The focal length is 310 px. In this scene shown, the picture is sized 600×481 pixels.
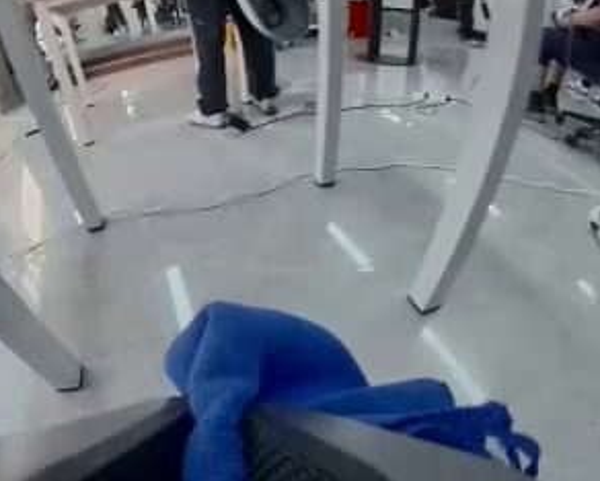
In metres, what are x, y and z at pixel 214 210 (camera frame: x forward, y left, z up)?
(0.878, 0.245, 0.089)

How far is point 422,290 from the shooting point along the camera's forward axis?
24.54 inches

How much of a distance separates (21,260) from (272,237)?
0.751 metres

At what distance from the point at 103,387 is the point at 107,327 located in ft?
0.460

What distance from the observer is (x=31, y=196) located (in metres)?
0.934

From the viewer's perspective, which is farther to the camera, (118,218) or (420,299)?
(118,218)

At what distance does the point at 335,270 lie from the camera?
73.0 centimetres

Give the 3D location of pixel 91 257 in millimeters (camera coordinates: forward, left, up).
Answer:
(708, 555, -47)

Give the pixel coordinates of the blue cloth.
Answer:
[251, 371]

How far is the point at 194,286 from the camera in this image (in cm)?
66.6

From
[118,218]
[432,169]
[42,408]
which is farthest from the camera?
[432,169]

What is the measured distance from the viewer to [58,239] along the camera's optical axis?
0.751m

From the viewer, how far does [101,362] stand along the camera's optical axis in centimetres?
49.9

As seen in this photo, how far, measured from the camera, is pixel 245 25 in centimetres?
119.4

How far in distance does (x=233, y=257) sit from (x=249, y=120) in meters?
0.929

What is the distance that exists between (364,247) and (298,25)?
907 millimetres

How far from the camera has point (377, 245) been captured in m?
0.799

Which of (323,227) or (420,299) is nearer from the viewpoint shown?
(420,299)
